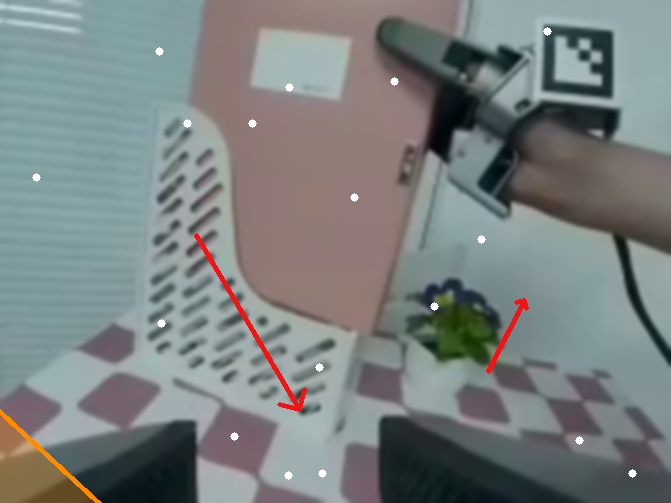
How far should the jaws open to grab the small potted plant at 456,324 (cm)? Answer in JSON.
{"answer_cm": 10.7}

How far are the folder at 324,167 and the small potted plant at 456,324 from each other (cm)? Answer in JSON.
{"answer_cm": 25.0}

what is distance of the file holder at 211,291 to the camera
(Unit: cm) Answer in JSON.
{"answer_cm": 42.9}

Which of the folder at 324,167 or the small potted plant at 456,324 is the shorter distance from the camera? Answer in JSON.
{"answer": "folder"}

